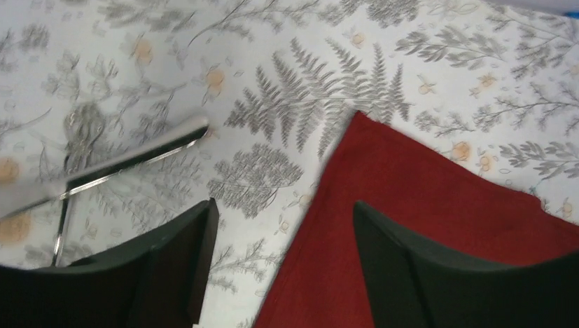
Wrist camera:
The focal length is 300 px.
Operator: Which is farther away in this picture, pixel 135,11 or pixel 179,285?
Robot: pixel 135,11
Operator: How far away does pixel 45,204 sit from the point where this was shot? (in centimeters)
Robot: 21.9
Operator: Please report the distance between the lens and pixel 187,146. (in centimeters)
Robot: 23.5
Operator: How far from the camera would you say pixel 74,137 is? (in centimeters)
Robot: 22.2
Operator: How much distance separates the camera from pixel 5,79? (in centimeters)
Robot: 21.5
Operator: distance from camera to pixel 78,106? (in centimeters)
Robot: 22.2
